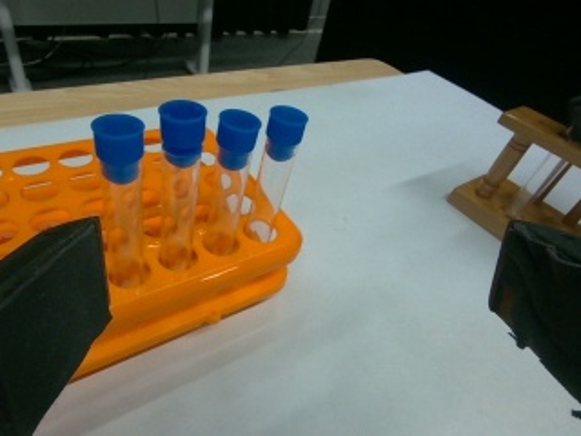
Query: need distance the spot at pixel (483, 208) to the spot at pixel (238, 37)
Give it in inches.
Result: About 90.3 inches apart.
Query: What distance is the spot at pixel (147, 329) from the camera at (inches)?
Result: Somewhere near 6.9 inches.
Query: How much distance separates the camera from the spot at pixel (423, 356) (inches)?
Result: The depth is 8.9 inches.
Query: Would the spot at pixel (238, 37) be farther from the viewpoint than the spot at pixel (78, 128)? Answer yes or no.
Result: yes
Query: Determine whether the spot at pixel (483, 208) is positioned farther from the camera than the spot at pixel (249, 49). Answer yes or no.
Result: no
